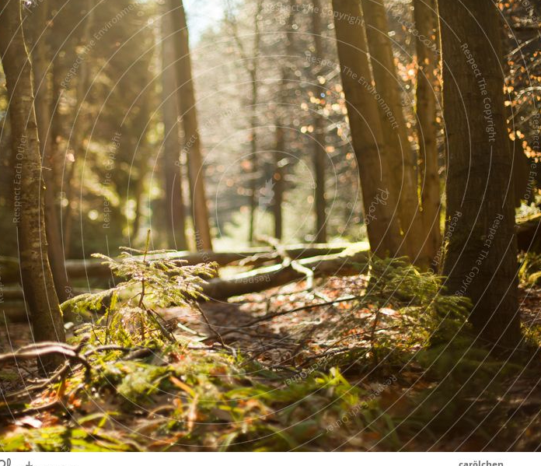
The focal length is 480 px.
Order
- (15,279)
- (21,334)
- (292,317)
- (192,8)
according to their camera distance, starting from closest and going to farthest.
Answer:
(292,317)
(21,334)
(15,279)
(192,8)

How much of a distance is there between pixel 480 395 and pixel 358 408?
2.92ft

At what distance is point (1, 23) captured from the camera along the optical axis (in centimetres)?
438

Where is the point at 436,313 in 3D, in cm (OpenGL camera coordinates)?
(141, -68, -415)

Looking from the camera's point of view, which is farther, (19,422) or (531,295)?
(531,295)

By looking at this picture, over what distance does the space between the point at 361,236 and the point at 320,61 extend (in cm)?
655

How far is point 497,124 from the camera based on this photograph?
4330mm

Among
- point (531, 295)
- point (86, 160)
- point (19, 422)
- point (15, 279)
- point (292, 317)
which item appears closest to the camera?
point (19, 422)

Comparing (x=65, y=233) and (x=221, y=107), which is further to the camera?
(x=221, y=107)

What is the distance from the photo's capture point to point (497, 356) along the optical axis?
13.2ft

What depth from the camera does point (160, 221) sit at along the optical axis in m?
31.6

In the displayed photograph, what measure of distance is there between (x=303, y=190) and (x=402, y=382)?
26.3m

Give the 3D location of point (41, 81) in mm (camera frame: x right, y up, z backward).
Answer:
(-4263, 2823, -8906)

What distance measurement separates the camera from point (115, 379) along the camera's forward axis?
307 centimetres

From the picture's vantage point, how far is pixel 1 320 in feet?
27.9

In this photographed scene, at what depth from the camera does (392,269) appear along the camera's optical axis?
445cm

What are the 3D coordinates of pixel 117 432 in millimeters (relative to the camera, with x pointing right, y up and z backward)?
(-883, -1154, -2814)

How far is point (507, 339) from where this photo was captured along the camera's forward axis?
166 inches

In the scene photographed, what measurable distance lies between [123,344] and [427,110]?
17.5ft

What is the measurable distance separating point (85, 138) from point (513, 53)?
55.6 feet

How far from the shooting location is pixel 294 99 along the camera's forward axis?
2075cm

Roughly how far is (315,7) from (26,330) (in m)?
12.5

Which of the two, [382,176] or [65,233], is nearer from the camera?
[382,176]
